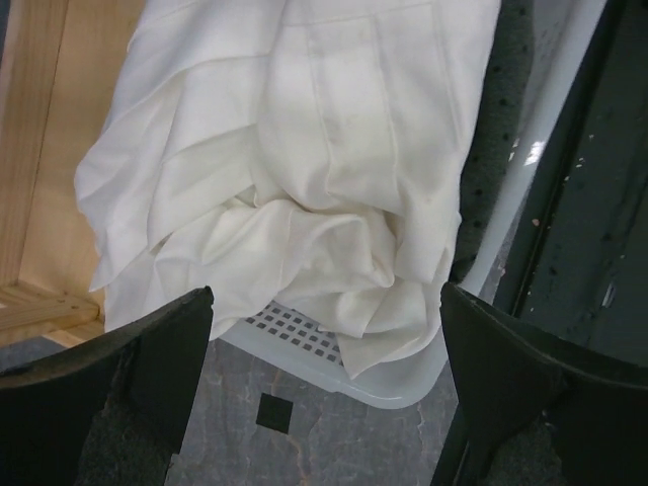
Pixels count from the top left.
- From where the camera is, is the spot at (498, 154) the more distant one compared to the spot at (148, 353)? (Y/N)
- Y
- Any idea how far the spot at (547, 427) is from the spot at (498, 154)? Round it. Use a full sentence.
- The spot at (547, 427) and the spot at (498, 154) sit about 20 cm from each other.
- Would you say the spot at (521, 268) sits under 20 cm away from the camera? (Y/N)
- N
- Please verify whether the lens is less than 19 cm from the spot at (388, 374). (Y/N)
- N
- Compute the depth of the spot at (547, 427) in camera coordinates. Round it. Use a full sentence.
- Seen from the camera, the spot at (547, 427) lies at a depth of 8 cm.
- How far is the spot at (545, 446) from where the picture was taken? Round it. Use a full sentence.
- The spot at (545, 446) is at a depth of 8 cm.
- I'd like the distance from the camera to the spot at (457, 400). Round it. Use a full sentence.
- The distance between the lens and the spot at (457, 400) is 38 cm.
